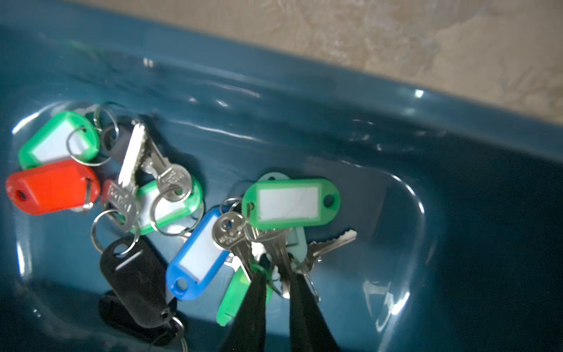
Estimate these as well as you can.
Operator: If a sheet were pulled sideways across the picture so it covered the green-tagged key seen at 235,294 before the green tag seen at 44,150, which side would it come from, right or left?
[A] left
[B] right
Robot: B
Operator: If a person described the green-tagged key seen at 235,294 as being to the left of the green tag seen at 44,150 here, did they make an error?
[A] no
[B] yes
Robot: B
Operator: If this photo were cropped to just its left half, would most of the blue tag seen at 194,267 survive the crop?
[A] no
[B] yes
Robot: B
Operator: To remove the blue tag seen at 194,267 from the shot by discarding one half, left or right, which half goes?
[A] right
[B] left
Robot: B
